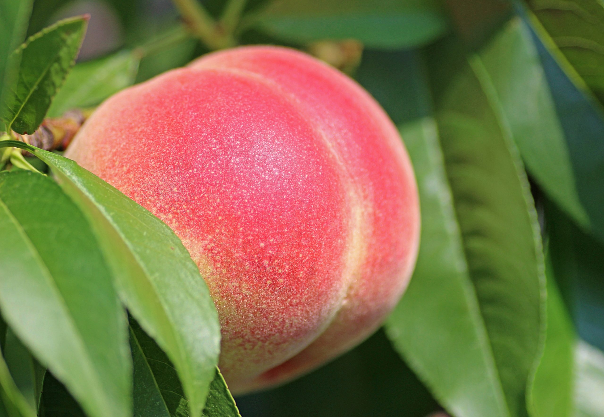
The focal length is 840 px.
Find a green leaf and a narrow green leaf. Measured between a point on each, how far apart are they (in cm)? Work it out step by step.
Green leaf: pixel (530, 113), depth ~ 22.7 cm
Narrow green leaf: pixel (470, 251), depth ~ 22.6 cm
Offset across the image ~ 4.0 cm
Depth offset = 22.7 - 22.6 = 0.1 cm
Distance = sqrt(offset across the image**2 + depth offset**2) = sqrt(4.0**2 + 0.1**2) = 4.0 cm
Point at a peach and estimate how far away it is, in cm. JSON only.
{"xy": [269, 199], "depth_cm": 16.8}
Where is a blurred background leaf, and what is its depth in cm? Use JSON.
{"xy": [95, 81], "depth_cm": 23.3}
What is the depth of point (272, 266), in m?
0.168
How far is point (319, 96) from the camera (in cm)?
18.9
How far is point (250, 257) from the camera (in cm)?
16.6
